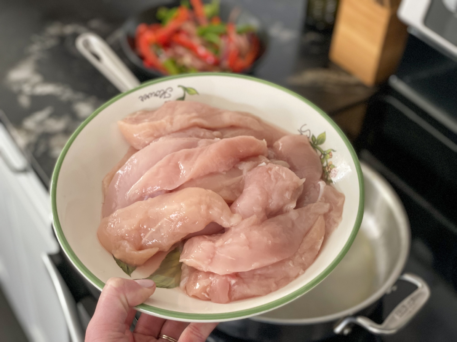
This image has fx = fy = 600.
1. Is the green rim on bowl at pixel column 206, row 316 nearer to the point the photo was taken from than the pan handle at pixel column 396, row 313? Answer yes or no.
Yes.
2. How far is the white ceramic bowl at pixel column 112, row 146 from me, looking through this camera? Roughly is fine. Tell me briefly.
Maybe 500mm.
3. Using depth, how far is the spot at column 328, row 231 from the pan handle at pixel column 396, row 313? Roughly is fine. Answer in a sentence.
The distance is about 127mm.
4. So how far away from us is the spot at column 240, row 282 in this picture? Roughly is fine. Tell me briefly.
431mm, roughly.
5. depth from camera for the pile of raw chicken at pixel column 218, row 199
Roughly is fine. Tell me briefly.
Around 447mm.
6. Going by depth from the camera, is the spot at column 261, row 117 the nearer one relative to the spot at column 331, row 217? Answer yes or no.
No.
